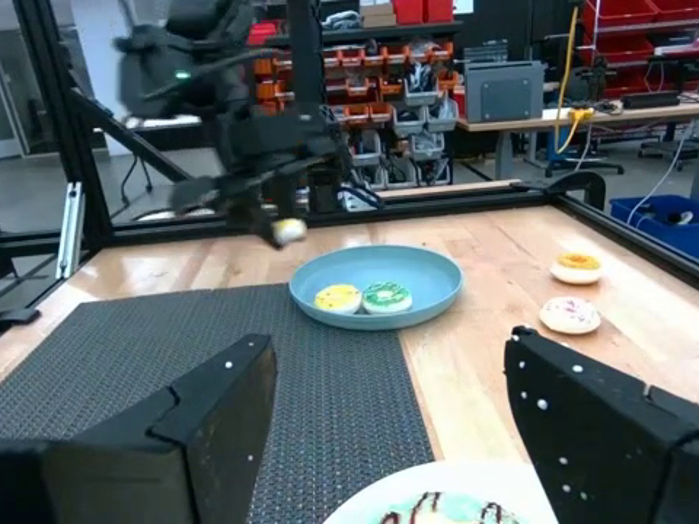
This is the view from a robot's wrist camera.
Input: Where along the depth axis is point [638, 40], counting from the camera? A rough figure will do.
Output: Roughly 354 centimetres.
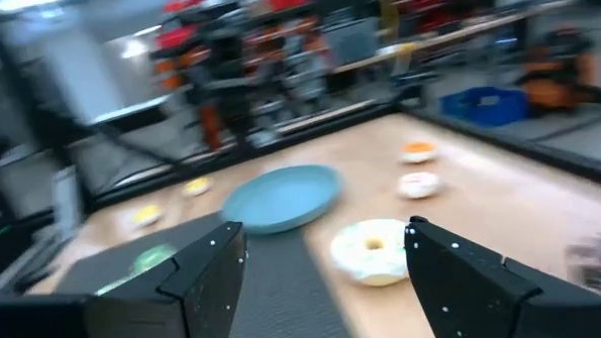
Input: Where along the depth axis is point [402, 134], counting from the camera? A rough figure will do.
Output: Roughly 62 centimetres.
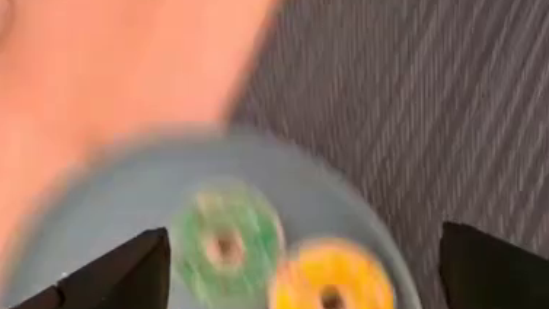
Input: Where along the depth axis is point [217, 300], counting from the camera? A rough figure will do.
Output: Roughly 20 centimetres.
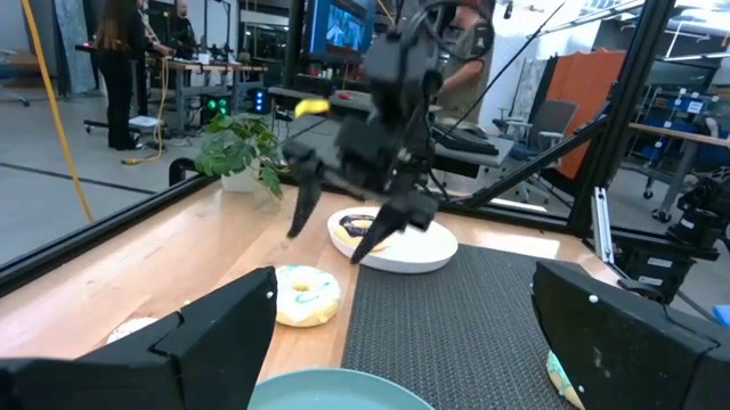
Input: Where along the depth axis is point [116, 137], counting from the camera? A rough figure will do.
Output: Roughly 342 centimetres.
